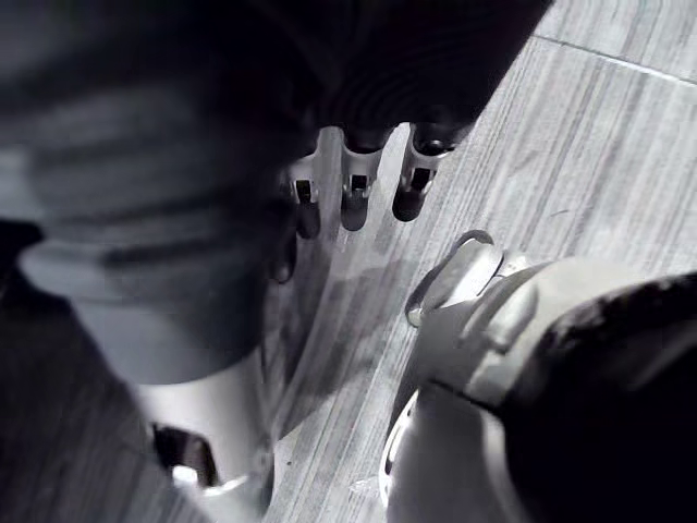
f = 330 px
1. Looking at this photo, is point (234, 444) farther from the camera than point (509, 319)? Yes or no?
no
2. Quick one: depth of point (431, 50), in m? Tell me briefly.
0.060 metres.
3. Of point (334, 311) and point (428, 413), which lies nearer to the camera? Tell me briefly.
It looks like point (428, 413) is nearer.
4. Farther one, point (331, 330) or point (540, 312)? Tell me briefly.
Point (331, 330) is more distant.
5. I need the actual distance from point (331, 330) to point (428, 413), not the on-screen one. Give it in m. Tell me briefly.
It comes to 0.466 metres.
